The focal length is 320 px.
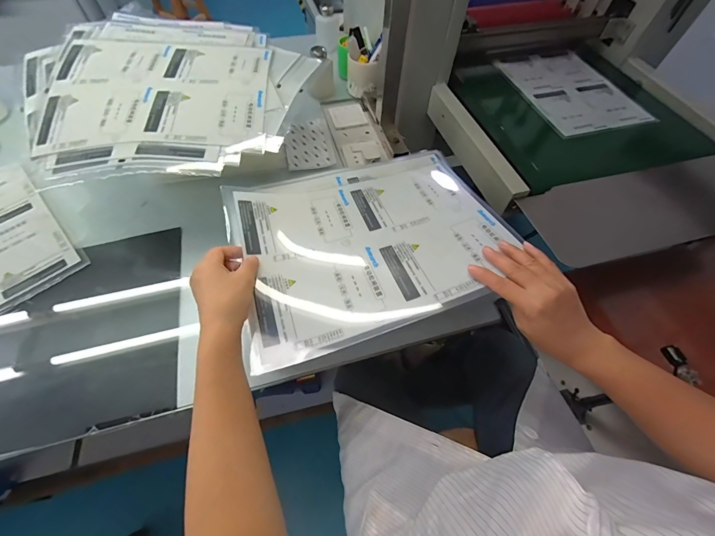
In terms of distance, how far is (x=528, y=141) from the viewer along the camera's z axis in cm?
156.9

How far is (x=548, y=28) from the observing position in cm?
90.1

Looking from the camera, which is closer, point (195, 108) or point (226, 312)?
point (226, 312)

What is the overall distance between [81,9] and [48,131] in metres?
1.911

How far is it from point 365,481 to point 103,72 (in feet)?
2.663

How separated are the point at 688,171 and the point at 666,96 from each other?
0.930 ft

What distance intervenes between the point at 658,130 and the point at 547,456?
3.343 feet

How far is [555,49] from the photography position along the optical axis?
971 mm

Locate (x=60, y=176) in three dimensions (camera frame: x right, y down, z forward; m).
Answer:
(-0.450, -0.138, 0.480)

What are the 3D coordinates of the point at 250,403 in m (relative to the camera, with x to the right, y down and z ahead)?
(-0.113, 0.143, 0.334)

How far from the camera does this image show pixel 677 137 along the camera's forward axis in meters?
0.827

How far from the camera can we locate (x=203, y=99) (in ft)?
1.764

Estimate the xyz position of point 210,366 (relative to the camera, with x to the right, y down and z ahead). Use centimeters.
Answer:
(-14.6, 9.7, 31.4)

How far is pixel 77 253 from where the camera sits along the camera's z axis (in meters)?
0.578

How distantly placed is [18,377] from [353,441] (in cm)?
127.2

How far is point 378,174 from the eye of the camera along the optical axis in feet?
1.855

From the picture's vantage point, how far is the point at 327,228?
488 millimetres

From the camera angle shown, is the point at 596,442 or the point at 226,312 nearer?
the point at 226,312

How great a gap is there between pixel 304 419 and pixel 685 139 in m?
1.263

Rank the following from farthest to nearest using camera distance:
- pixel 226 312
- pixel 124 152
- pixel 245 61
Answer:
pixel 245 61, pixel 124 152, pixel 226 312

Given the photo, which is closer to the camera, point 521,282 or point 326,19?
point 521,282

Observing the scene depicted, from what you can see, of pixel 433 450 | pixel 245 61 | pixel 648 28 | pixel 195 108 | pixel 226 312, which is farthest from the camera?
pixel 648 28

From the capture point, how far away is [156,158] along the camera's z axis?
1.544 feet
